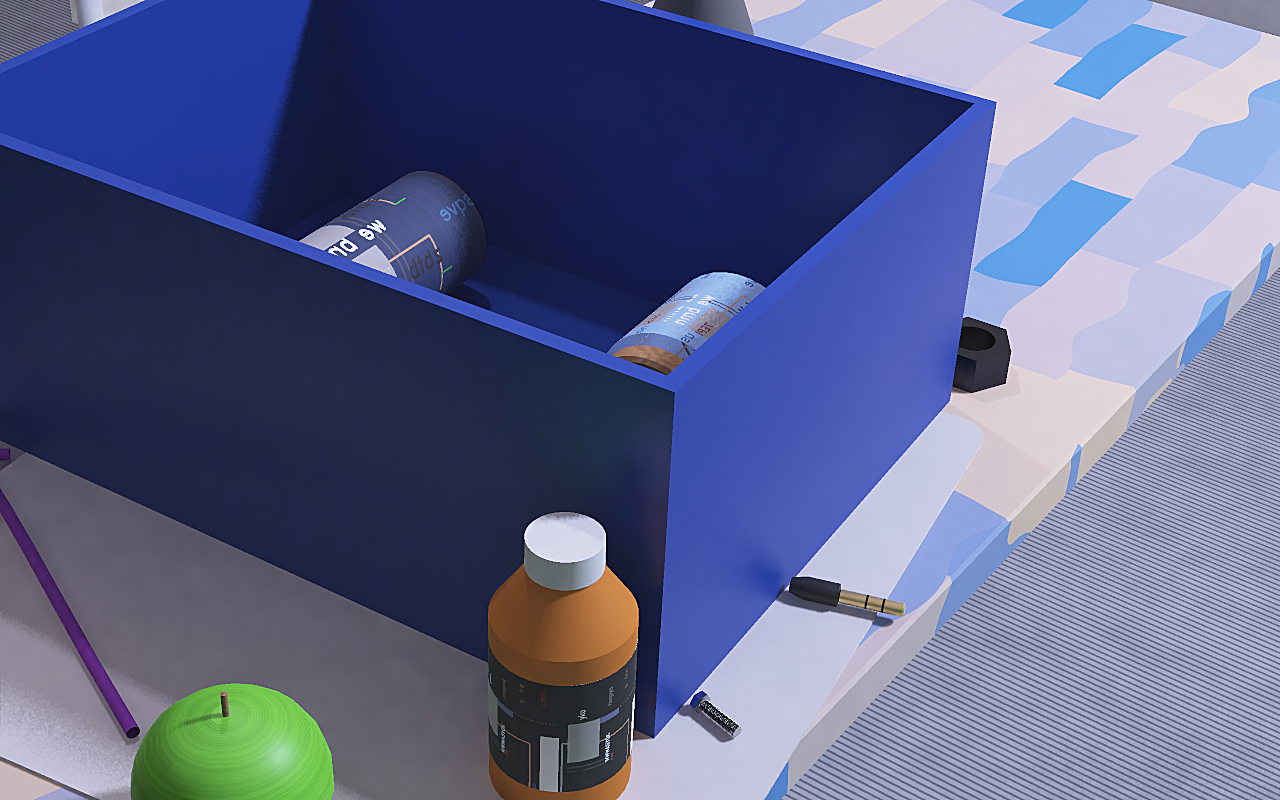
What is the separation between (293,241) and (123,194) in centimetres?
8.6

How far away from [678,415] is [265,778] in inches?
7.69

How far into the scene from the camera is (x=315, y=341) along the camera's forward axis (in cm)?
78.0

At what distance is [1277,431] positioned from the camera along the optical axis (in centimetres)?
257.7

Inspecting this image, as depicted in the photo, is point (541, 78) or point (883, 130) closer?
point (883, 130)

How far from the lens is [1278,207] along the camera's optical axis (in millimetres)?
1200

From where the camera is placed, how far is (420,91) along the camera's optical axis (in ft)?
3.557

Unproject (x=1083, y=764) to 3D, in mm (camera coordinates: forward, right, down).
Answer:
(2037, 470, 386)

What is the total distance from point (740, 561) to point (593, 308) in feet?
0.940

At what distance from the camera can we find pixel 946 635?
2.202 meters

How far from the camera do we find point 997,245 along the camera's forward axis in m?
1.145

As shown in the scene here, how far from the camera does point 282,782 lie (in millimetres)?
681

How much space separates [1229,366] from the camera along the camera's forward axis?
8.885ft

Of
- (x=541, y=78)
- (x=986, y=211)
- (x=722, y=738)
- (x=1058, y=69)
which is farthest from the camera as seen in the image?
(x=1058, y=69)

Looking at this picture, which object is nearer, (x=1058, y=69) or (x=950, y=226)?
(x=950, y=226)

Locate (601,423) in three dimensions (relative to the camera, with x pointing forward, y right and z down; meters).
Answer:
(0.717, -0.014, 0.009)

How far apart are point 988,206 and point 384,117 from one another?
1.224ft
